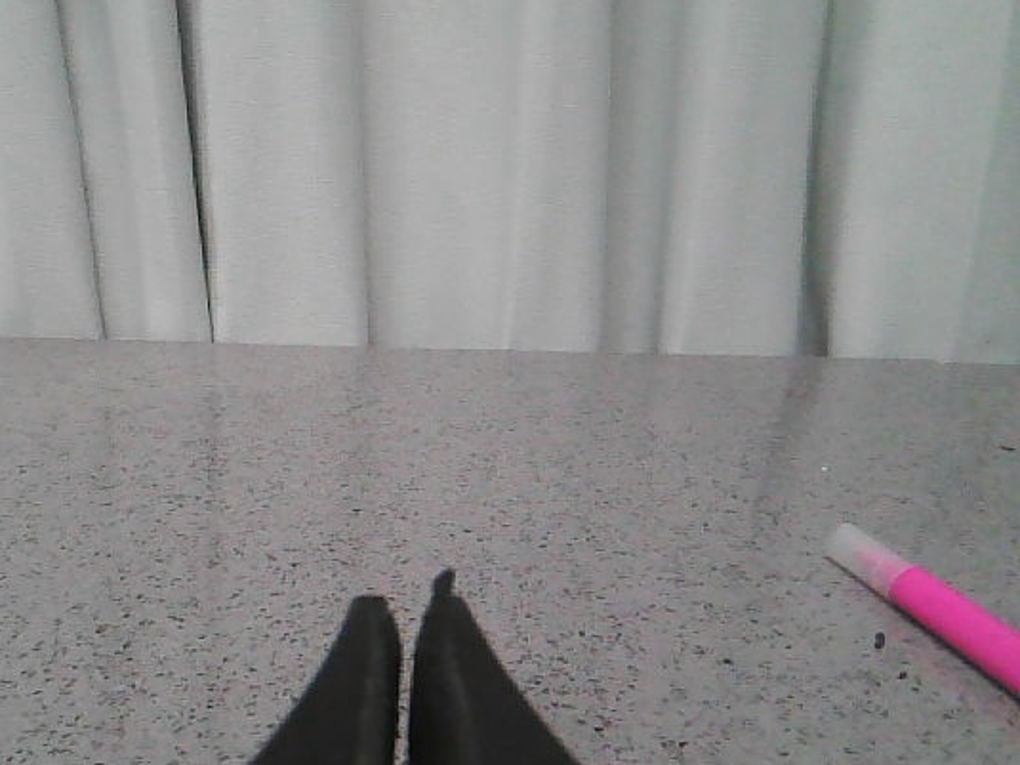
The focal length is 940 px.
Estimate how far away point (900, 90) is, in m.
0.590
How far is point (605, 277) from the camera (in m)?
0.635
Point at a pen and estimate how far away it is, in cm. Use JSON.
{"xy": [929, 609], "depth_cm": 31.5}
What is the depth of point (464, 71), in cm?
60.9
